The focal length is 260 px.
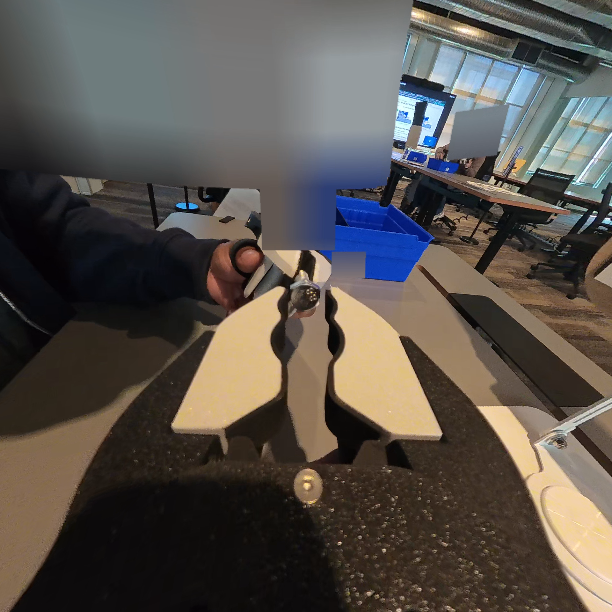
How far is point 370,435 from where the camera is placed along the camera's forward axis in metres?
0.066

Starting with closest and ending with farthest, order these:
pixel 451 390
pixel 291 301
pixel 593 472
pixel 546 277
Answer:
1. pixel 451 390
2. pixel 291 301
3. pixel 593 472
4. pixel 546 277

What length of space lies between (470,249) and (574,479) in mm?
3639

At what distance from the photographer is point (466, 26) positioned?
4730 mm

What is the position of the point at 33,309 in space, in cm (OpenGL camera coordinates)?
(-27.7, -0.3, -26.1)

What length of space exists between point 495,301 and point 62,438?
2.236ft

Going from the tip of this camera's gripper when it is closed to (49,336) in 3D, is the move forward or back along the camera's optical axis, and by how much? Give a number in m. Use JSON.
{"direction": "forward", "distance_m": 0.142}

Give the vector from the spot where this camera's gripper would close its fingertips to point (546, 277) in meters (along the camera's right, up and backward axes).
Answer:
(2.764, 0.320, -2.808)

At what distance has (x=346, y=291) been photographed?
0.464m

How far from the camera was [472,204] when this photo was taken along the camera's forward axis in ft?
6.965

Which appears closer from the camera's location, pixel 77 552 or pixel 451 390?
pixel 77 552

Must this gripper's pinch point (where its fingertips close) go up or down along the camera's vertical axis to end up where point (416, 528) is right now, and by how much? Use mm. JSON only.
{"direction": "down", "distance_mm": 47}

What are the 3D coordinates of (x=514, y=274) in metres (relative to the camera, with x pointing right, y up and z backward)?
(2.297, 0.342, -2.827)

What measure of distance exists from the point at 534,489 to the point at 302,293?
0.283 meters

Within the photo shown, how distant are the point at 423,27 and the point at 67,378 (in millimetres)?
7360

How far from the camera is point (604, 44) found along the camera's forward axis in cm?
405.0

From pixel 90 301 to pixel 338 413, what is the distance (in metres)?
0.391

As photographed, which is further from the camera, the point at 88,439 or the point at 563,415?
the point at 563,415

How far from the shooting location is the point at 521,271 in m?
2.957

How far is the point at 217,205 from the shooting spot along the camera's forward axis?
2.449 meters

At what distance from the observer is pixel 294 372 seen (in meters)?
0.299

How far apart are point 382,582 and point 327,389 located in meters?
0.043

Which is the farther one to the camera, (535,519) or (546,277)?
(546,277)

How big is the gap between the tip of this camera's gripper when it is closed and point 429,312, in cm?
38.0

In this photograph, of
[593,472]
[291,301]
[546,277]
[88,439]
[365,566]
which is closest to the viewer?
[365,566]

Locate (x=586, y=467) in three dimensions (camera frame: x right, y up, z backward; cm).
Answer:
(28.4, -16.3, -25.9)

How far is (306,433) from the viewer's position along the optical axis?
0.244 metres
